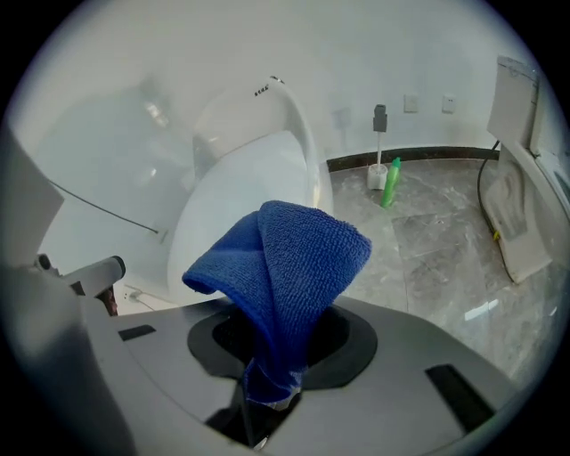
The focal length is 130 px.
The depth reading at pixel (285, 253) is 7.9 centimeters.
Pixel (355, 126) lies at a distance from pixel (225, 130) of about 61.9 centimeters.
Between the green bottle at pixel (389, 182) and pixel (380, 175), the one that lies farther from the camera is pixel (380, 175).
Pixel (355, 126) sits 55.2 centimeters from the camera.
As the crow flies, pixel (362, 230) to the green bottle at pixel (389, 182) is 23.4 centimeters.
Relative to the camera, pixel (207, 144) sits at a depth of 40.0 centimeters.
